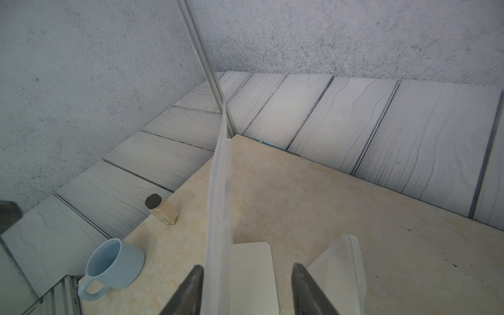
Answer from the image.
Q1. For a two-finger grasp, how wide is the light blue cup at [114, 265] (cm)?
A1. about 11.2 cm

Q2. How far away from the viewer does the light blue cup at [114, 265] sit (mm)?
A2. about 415 mm

